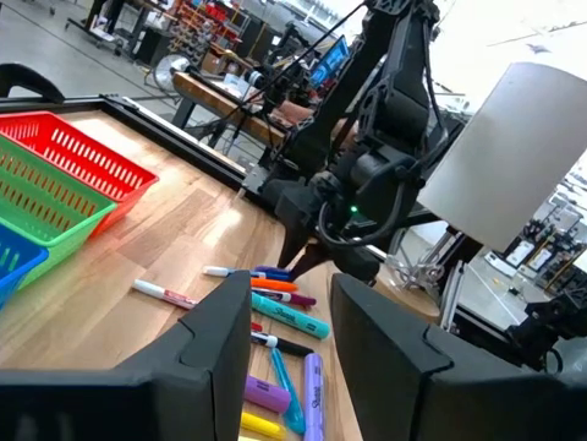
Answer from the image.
Q1. Looking from the bottom of the picture upward, is the blue marker at (292, 415) seen later than the teal marker at (272, 308)?
A1. No.

Q2. Could the gripper sweep through the whole left half of the photo and hit the part of the red basket at (34, 129)?
A2. Yes.

